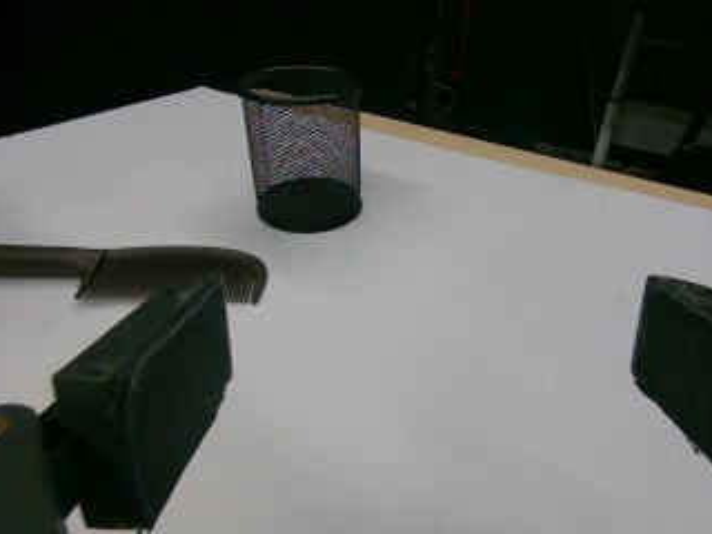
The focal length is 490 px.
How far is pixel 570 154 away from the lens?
1868mm

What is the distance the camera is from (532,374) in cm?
24.2

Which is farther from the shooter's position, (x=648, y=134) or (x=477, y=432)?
(x=648, y=134)

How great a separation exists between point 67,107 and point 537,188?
1105 millimetres

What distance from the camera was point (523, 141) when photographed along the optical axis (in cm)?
192.4

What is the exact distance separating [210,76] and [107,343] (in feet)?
5.158

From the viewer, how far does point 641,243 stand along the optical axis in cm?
33.9

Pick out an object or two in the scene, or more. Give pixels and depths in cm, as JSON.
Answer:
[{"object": "cup", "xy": [303, 143], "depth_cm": 32.0}, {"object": "comb", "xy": [105, 265], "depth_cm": 31.1}]

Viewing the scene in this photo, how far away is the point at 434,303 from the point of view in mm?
290

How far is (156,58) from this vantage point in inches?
50.62

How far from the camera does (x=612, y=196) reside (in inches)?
15.72

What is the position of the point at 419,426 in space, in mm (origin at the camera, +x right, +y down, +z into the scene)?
(29, 73, 220)

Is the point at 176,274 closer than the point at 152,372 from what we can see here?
No

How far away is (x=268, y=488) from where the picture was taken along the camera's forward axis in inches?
7.81

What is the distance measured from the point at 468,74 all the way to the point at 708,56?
84.6cm

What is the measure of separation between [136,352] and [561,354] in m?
0.235

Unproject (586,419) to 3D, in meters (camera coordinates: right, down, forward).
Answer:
(0.108, 0.072, 0.219)

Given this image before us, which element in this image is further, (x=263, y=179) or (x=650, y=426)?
(x=263, y=179)
